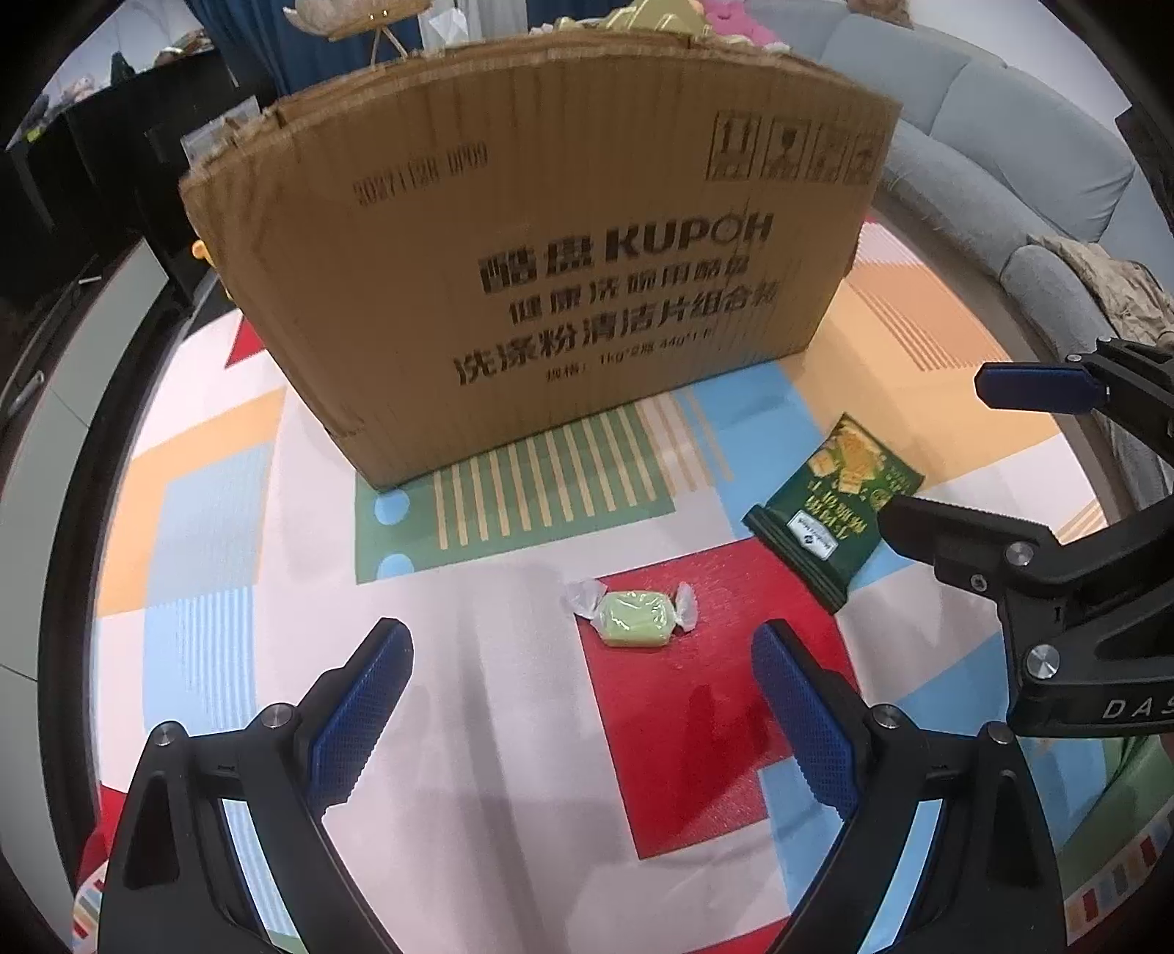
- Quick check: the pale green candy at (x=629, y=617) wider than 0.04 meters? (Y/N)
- N
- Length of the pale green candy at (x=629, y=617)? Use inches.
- I'd say 1.1 inches.
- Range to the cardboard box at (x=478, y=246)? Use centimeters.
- Roughly 10.5 centimeters from the viewpoint.
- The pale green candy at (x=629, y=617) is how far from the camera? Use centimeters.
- Around 14.8 centimeters.
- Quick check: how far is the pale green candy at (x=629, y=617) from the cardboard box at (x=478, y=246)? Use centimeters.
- Close to 12.4 centimeters.
